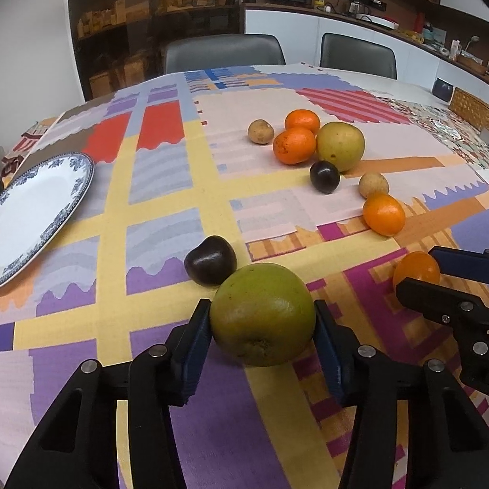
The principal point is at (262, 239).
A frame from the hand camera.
Give me the signed offset of the dark plum from the camera along each of the axes x right, y up, z backward, in centimetres.
(-2.7, -0.9, -13.1)
